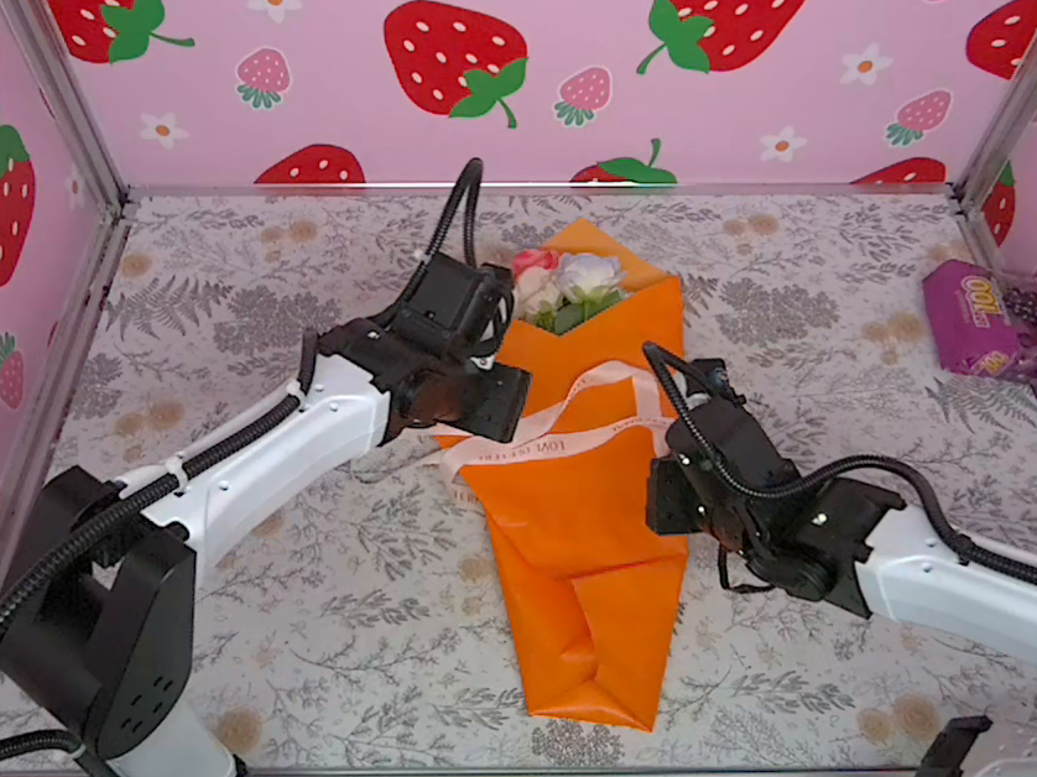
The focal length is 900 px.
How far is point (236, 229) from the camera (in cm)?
120.2
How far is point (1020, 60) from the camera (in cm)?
112.5
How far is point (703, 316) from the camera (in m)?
1.109
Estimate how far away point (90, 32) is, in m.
1.083
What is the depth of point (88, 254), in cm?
123.6
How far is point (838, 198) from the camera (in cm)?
123.9
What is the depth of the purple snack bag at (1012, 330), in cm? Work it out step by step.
True span ≈ 13.1 cm
Endpoints: (1011, 385), (1014, 274)
Span in the image = √((1014 − 1011)² + (385 − 274)²) = 111 px
Depth = focal length × true span ÷ span in the image = 900 × 13.1 ÷ 111 = 106.2 cm
